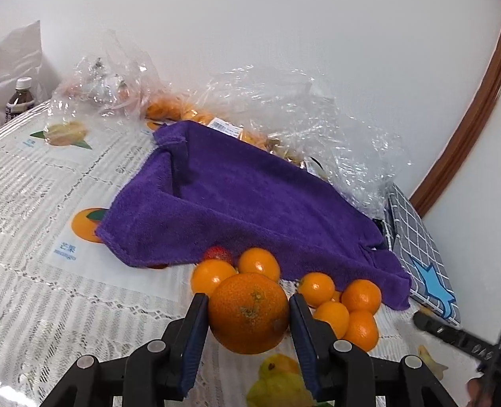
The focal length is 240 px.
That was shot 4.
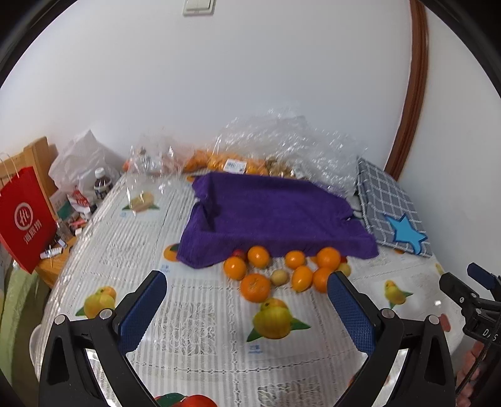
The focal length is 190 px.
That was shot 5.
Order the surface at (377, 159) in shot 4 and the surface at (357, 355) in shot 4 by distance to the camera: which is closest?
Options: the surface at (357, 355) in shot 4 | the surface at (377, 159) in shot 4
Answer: the surface at (357, 355) in shot 4
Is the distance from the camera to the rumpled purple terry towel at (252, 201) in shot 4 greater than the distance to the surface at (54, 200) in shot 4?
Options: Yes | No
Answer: Yes
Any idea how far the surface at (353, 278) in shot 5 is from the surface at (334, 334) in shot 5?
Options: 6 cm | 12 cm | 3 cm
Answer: 12 cm
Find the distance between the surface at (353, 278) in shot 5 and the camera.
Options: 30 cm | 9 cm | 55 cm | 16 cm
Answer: 30 cm
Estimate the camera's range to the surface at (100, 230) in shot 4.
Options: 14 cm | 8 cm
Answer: 14 cm
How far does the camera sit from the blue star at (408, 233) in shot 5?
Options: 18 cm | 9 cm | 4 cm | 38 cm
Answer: 38 cm
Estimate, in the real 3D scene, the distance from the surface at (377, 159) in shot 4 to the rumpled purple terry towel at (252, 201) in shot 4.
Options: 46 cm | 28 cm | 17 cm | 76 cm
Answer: 28 cm
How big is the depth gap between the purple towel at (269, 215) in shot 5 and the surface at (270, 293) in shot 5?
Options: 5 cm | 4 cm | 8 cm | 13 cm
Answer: 13 cm
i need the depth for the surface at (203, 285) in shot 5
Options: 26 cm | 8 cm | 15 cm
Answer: 26 cm
